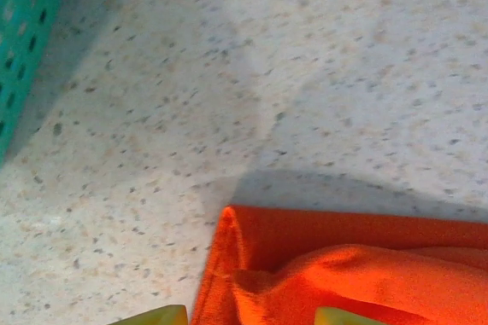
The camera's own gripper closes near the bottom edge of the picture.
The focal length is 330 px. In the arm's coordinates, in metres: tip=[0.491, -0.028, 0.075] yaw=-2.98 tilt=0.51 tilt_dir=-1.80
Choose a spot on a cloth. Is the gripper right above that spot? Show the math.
Cloth: at (435, 279)
Spot straight below the gripper: (230, 288)
Gap right in the picture ≈ 0.084 m
Gap up in the picture ≈ 0.003 m
Picture right, in the arm's axes = (cos(yaw), sin(yaw)) = (cos(-2.98), sin(-2.98)) = (-0.987, -0.161)
Picture up, in the arm's axes = (-sin(yaw), cos(yaw)) = (0.161, -0.987)
Move = gap right × picture right + gap up × picture up = 0.084 × (-0.987, -0.161) + 0.003 × (0.161, -0.987) = (-0.082, -0.016) m
Goal = tip + move = (0.491, -0.028) + (-0.082, -0.016) = (0.409, -0.044) m
Length of the move = √((-0.082)² + (-0.016)²) = 0.084 m
Lined up (within 0.02 m)? 0.084 ≥ 0.02, so no
